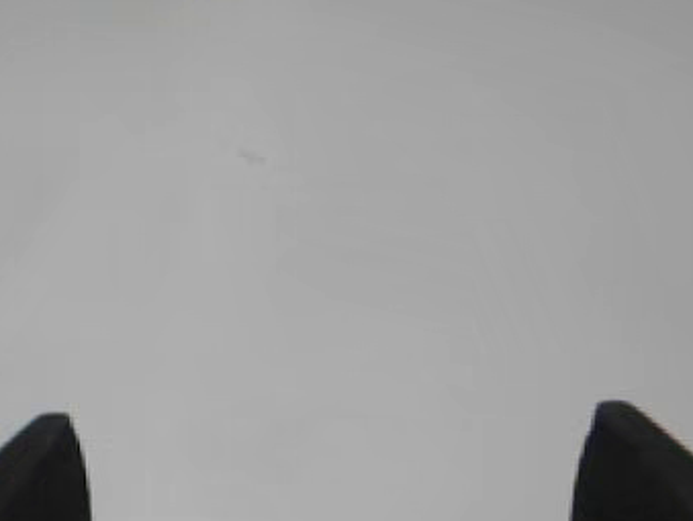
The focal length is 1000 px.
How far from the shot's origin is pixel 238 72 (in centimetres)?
51.7

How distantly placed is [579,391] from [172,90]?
0.836 ft

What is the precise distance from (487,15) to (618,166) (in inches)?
4.99

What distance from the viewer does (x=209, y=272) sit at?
431mm

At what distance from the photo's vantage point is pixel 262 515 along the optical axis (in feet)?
1.166

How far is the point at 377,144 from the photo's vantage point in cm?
48.1

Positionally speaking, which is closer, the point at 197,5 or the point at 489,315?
the point at 489,315

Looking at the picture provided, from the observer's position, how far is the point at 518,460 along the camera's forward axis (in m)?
0.369

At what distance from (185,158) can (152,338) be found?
106 millimetres

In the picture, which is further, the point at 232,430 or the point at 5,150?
the point at 5,150

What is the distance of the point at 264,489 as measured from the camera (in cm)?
36.2

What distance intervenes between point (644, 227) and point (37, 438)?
375 millimetres

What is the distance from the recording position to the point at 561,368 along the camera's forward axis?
396 mm

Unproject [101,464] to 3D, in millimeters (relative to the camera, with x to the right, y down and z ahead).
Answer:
(-90, 75, 368)

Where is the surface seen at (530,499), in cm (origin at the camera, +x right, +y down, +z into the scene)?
(6.6, 8.6, 35.9)

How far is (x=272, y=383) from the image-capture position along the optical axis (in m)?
0.393

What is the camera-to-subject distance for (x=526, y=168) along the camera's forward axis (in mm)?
467

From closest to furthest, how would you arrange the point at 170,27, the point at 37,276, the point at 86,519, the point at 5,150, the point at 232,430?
the point at 86,519
the point at 232,430
the point at 37,276
the point at 5,150
the point at 170,27

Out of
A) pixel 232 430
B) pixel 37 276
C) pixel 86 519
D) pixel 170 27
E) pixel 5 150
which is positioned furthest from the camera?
pixel 170 27

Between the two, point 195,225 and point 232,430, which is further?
point 195,225

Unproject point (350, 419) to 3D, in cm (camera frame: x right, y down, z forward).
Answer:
(0.2, 6.1, 38.1)

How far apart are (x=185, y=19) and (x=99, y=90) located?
0.069 m

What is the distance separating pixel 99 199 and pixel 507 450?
0.718ft
